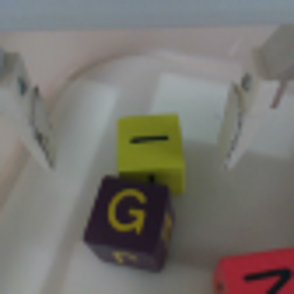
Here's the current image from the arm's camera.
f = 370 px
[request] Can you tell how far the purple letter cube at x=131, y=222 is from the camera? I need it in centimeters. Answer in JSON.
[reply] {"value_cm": 17.4}
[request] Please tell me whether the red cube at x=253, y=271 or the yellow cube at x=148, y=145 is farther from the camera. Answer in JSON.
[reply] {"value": "yellow cube"}
